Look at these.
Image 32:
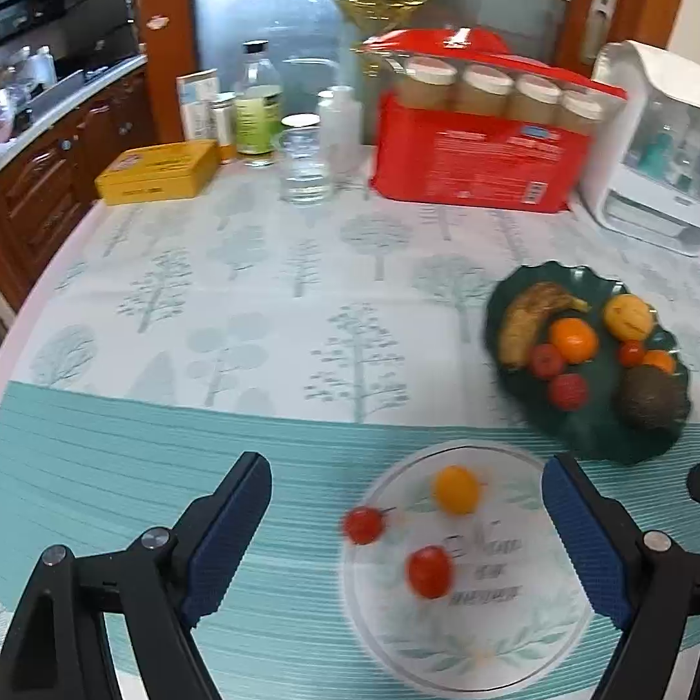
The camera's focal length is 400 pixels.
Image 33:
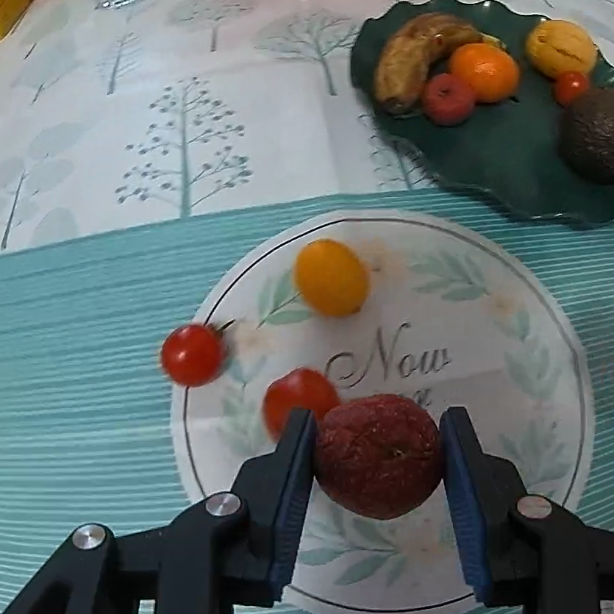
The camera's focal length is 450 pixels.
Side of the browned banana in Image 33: right.
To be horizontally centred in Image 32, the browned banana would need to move left.
